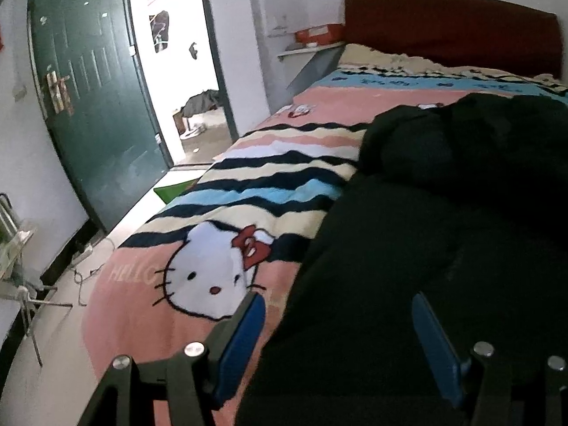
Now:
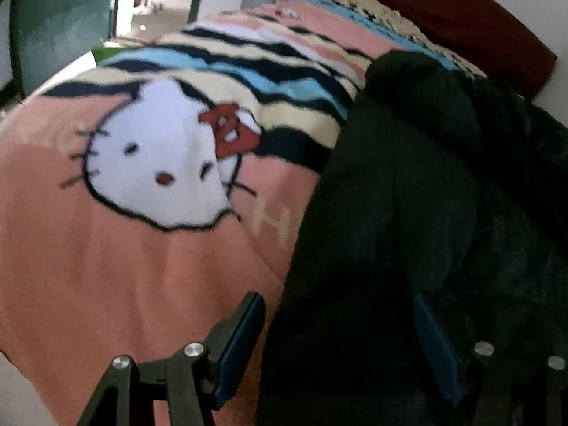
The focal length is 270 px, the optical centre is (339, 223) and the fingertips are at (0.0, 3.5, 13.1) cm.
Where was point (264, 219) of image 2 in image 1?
[270, 303]
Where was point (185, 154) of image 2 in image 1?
[225, 272]
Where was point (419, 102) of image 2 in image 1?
[387, 161]
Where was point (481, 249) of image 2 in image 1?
[433, 280]
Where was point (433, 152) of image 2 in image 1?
[403, 206]
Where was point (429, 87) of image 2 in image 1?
[392, 143]
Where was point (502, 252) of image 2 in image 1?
[456, 279]
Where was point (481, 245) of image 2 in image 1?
[435, 277]
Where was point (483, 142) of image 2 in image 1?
[458, 168]
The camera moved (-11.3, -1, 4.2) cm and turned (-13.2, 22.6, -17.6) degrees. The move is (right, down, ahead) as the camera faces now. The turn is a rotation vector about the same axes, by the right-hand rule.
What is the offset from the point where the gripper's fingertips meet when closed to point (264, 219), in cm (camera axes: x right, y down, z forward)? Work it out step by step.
Same point in image 1: (270, 303)
Lens distortion: small
Without the rotation = (270, 303) rotated by (13.2, -22.6, 17.6) degrees = (126, 202)
Parallax in x = 126 − 264 = -138 px
Pixels from centre = 126 − 339 = -213 px
Depth = (focal length × move right − pixels from centre × move ahead) / parallax = (270 × (-11.3) − (-213) × 4.2) / (-138) = (-3051 − (-894.6)) / (-138) = -2156.4 / (-138) = 15.6 cm
Right of the camera = (x − centre x) × depth / focal length = (264 − 339) × 15.6 / 270 = -4.3 cm
Down from the camera = (y − centre y) × depth / focal length = (219 − 223) × 15.6 / 270 = -0.2 cm
From the fingertips = (right, down, depth) − fingertips = (-4.3, -0.2, 15.6) − (0.0, 3.5, 13.1) = (-4.3, -3.7, 2.5) cm
Between the fingers? no
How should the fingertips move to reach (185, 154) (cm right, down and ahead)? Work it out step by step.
Same point in image 1: (225, 272)
Lens distortion: noticeable, but triangulation still works here
Without the rotation = (225, 272) rotated by (13.2, -22.6, 17.6) degrees = (63, 146)
Parallax in x = 63 − 185 = -122 px
Pixels from centre = 63 − 339 = -276 px
Depth = (focal length × move right − pixels from centre × move ahead) / parallax = (270 × (-11.3) − (-276) × 4.2) / (-122) = (-3051 − (-1159.2)) / (-122) = -1891.8 / (-122) = 15.5 cm
Right of the camera ≈ -10.3 cm
Down from the camera ≈ -4.6 cm
From the fingertips = (right, down, depth) − fingertips = (-10.3, -4.6, 15.5) − (0.0, 3.5, 13.1) = (-10.3, -8.1, 2.4) cm
Between the fingers? no
